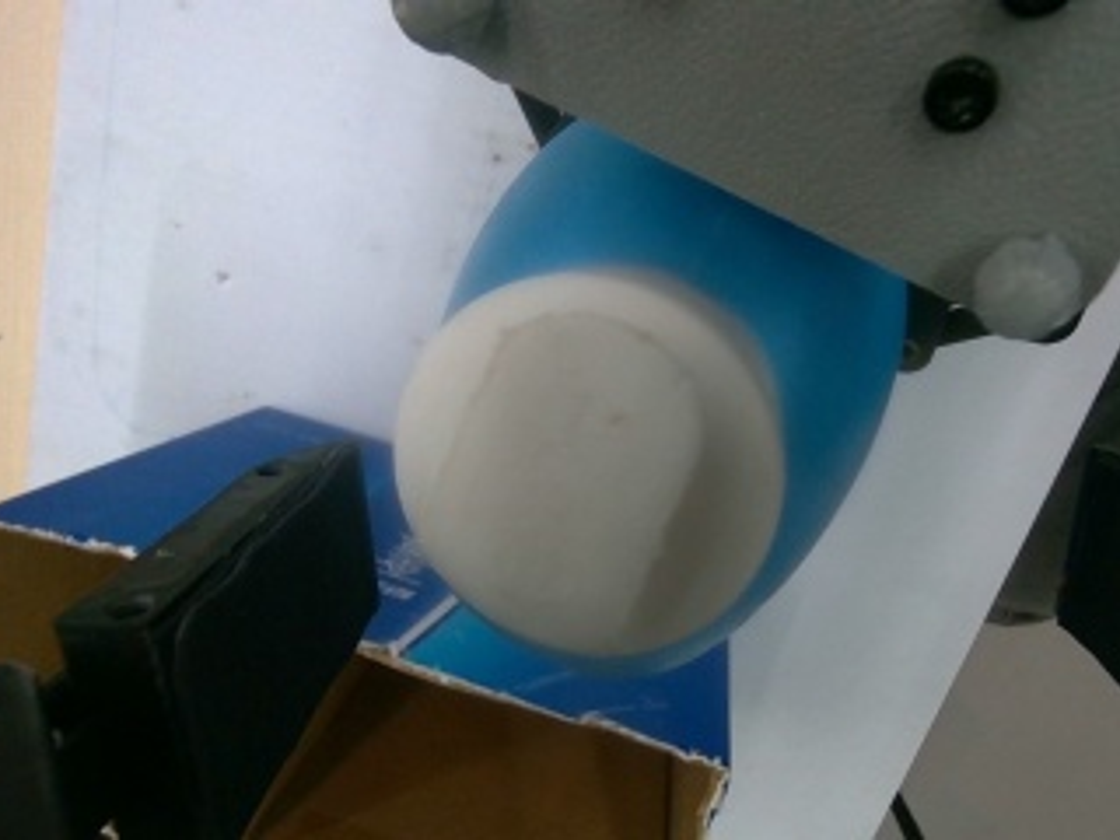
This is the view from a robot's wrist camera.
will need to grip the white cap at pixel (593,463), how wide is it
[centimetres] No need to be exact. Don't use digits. Three centimetres.
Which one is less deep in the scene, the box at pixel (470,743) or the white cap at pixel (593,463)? The white cap.
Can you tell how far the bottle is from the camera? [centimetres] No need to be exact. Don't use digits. Five centimetres.
